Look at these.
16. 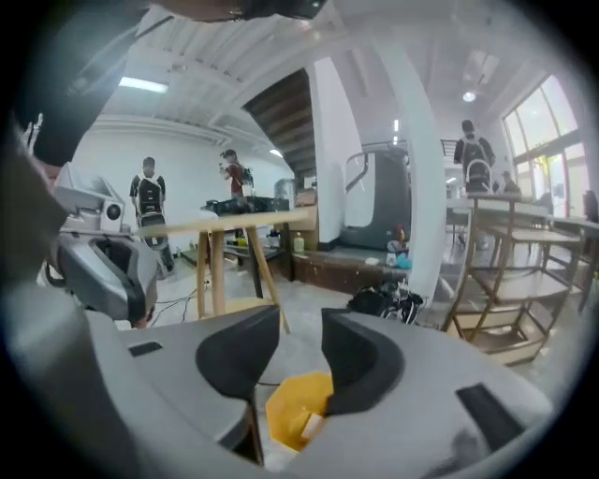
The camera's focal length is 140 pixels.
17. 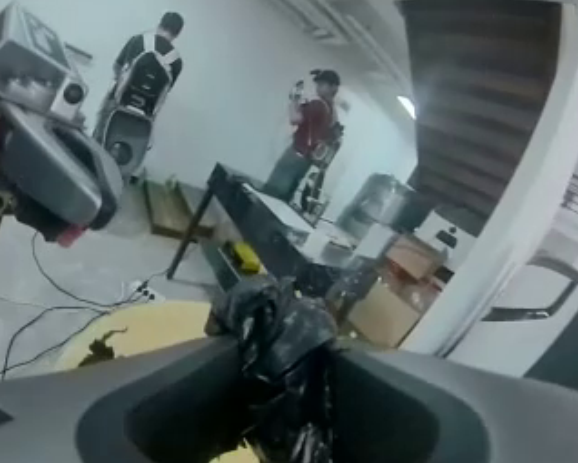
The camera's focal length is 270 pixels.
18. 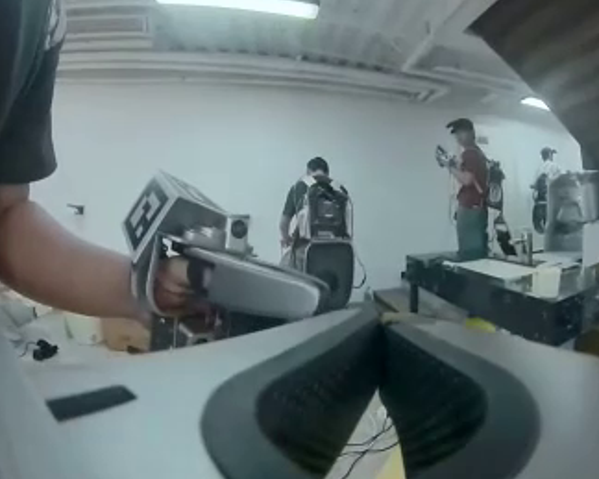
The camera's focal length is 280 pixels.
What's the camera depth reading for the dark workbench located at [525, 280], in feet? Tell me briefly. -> Estimated at 2.7 ft.
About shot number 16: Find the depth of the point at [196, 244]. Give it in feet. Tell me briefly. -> It's roughly 8.9 ft from the lens.
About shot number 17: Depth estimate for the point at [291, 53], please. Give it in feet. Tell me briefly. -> I'd estimate 9.4 ft.
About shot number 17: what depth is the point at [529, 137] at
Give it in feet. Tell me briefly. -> That's 5.6 ft.
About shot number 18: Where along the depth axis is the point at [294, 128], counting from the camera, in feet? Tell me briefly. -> Somewhere near 9.6 ft.
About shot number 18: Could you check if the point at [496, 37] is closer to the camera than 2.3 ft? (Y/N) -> N
